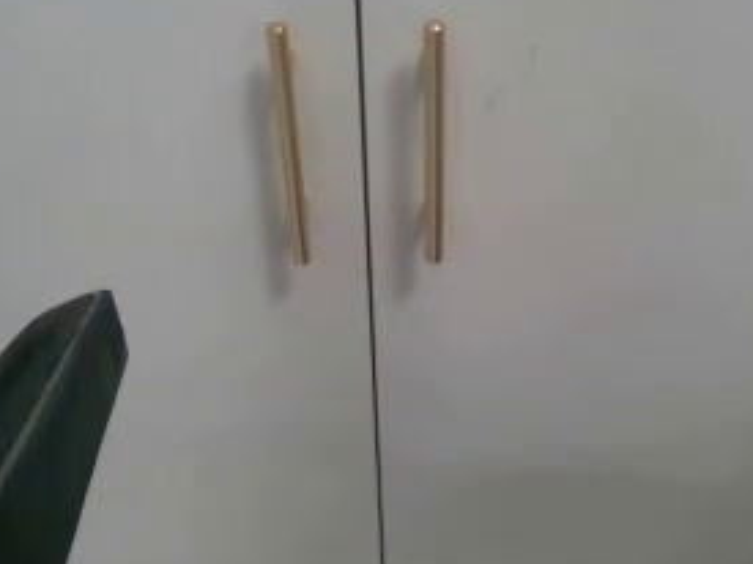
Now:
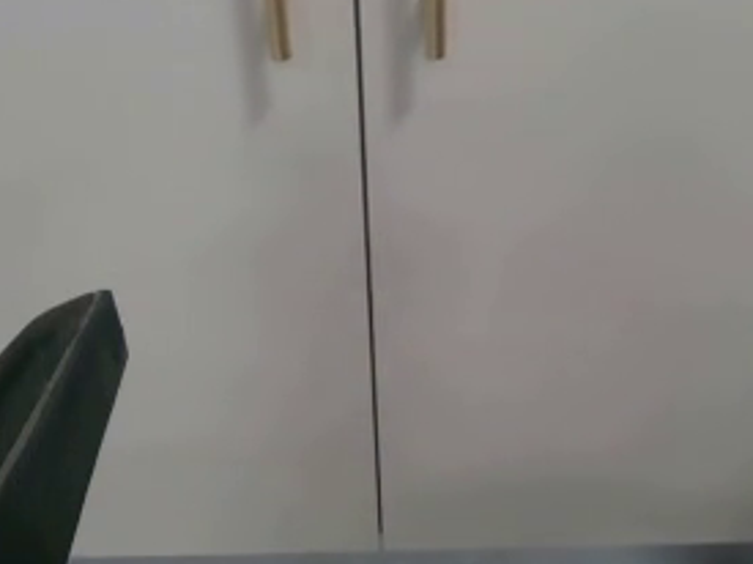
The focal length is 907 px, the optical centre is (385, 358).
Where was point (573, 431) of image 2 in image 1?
[557, 534]
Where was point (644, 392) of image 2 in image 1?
[620, 504]
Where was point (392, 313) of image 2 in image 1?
[396, 442]
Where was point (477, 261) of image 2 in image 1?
[470, 402]
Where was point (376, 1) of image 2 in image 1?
[383, 208]
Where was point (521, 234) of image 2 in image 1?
[509, 381]
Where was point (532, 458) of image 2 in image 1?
[520, 556]
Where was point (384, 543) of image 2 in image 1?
out of view
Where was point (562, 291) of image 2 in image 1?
[545, 425]
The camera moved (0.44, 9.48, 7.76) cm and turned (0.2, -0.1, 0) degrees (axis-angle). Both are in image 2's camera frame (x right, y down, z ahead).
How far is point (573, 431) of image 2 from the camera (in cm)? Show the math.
Match in image 1: (557, 534)
Lens distortion: small
Without the rotation = (557, 534) rotated by (-0.2, 0.1, 0) degrees = (559, 537)
Shift in y = 537 - 431 = 106 px
Pixels from centre = 537 - 358 = 179 px
Depth = (focal length * move down - pixels from centre * move ahead) / shift = (907 * 9.48 - 179 * 7.76) / 106 = (8598.36 - 1389.04) / 106 = 7209.32 / 106 = 68.0 cm
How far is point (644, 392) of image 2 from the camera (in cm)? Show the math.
Match in image 1: (620, 504)
Lens distortion: small
Without the rotation = (620, 504) rotated by (-0.2, 0.1, 0) degrees = (622, 507)
Shift in y = 507 - 392 = 115 px
Pixels from centre = 507 - 358 = 149 px
Depth = (focal length * move down - pixels from centre * move ahead) / shift = (907 * 9.48 - 149 * 7.76) / 115 = (8598.36 - 1156.24) / 115 = 7442.12 / 115 = 64.7 cm
